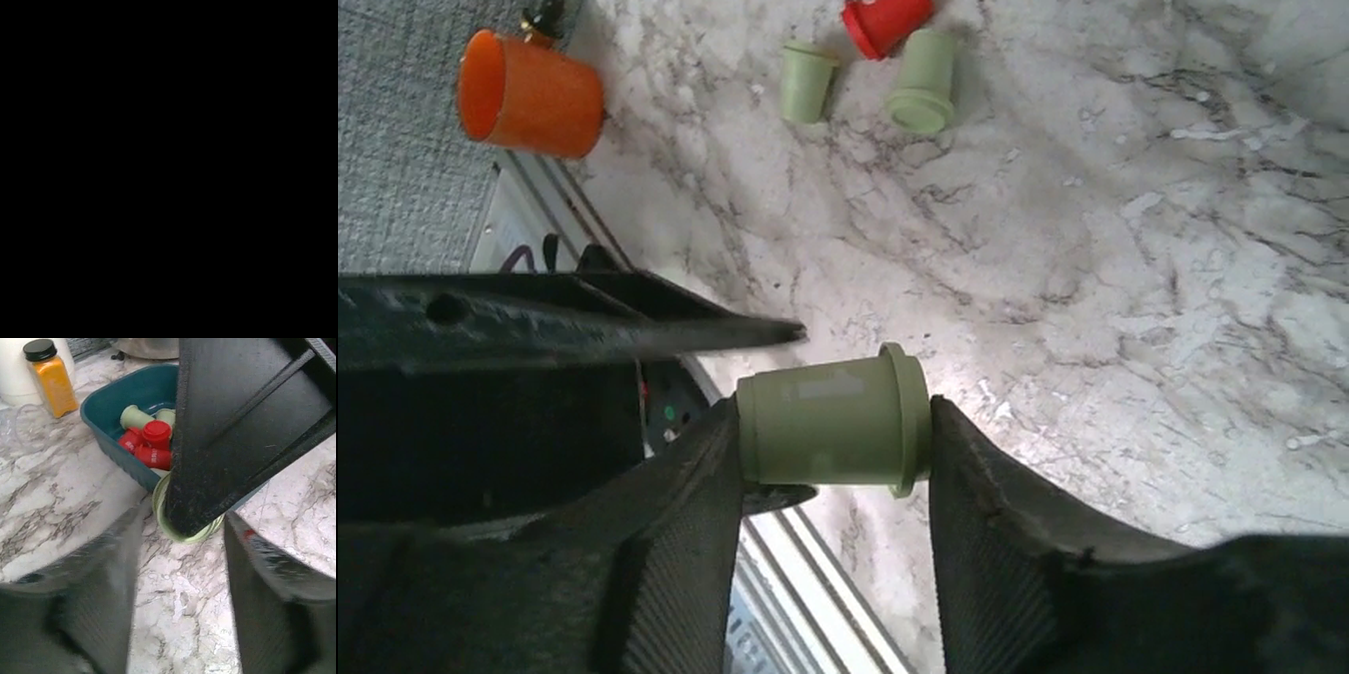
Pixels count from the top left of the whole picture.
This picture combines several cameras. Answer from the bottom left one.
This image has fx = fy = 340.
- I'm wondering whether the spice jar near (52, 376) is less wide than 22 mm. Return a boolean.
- False
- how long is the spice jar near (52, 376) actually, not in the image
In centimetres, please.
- 10.9 cm
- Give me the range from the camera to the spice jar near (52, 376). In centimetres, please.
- 47.5 cm
